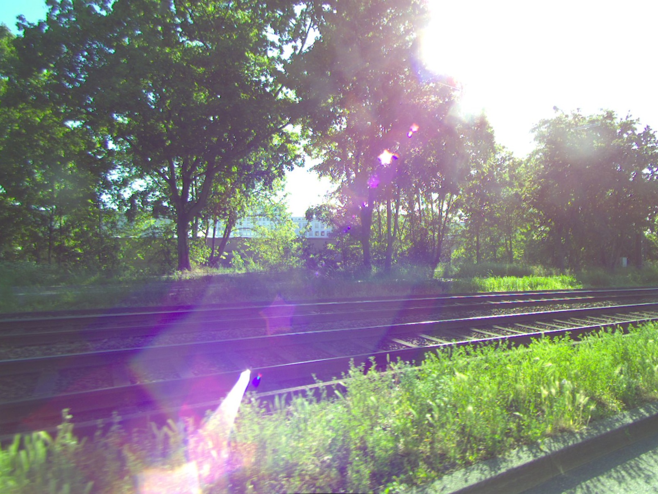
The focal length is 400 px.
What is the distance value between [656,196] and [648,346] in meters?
28.5

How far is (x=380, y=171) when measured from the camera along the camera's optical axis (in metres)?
18.5

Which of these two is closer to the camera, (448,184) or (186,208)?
(448,184)

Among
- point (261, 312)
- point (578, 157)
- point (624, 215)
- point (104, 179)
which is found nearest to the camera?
point (261, 312)

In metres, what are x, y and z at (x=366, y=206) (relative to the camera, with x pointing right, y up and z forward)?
(2.48, 2.54, 26.70)

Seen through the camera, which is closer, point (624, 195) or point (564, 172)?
point (624, 195)

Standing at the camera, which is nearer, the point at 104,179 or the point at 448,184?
the point at 448,184

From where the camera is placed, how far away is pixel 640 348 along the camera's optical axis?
450 cm

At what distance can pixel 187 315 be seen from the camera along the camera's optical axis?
8.12 meters

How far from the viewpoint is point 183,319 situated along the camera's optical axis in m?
7.75

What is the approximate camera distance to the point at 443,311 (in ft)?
28.7

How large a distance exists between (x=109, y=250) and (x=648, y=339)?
100 feet

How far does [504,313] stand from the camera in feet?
27.8

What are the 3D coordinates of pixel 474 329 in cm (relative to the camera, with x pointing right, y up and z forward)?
(266, -145, 737)

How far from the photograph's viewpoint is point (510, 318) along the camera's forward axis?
27.8 feet

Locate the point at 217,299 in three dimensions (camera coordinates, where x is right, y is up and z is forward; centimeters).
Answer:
(-260, -117, 946)

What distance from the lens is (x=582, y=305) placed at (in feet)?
33.0

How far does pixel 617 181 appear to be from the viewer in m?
28.3

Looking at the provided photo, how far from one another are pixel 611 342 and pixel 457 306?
17.7 ft

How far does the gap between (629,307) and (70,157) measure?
31.0 meters

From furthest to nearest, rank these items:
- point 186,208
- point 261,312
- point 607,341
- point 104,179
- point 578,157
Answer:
point 104,179 → point 578,157 → point 186,208 → point 261,312 → point 607,341

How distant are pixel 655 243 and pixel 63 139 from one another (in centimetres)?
6287

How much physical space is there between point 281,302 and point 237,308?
3.23ft
